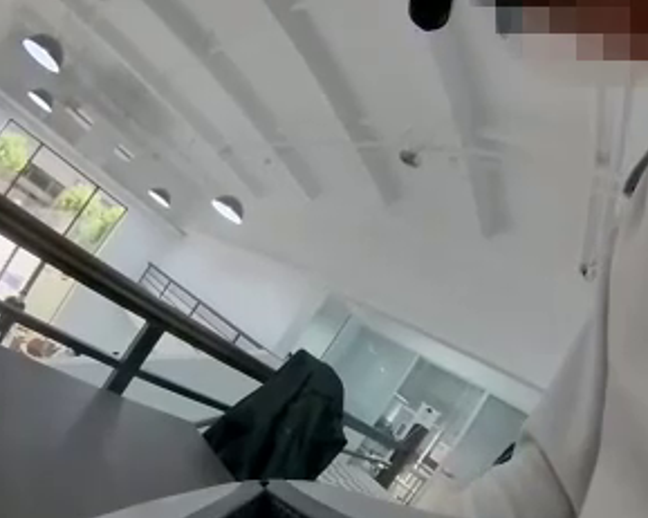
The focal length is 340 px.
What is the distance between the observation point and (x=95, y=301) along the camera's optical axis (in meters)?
5.521

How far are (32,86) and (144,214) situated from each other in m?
3.562

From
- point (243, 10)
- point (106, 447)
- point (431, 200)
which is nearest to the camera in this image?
point (106, 447)

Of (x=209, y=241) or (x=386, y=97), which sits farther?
(x=209, y=241)

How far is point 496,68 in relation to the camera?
245.1 centimetres

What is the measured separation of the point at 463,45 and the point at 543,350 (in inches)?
111.03

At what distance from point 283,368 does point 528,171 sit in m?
3.052

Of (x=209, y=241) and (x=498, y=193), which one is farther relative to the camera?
(x=209, y=241)

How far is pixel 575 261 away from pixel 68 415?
169.41 inches

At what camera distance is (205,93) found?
180.24 inches

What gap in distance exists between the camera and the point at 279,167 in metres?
5.392

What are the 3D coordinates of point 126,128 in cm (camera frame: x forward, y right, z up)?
(570.8, -362.8, 260.7)

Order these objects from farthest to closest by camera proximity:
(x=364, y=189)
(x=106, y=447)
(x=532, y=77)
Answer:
(x=364, y=189) > (x=532, y=77) > (x=106, y=447)

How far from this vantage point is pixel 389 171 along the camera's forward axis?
4.376 m

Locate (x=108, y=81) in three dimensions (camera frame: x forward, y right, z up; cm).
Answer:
(484.8, -348.0, 315.7)

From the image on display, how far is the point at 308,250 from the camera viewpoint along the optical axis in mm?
5489

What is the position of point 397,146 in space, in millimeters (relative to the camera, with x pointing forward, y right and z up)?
(3843, 840, 1267)

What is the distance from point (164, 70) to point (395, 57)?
11.210ft

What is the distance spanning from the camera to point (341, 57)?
3.307m

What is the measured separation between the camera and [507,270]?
3.774m

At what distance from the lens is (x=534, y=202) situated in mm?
3234

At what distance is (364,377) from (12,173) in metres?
7.389

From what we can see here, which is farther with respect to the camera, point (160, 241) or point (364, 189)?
point (160, 241)
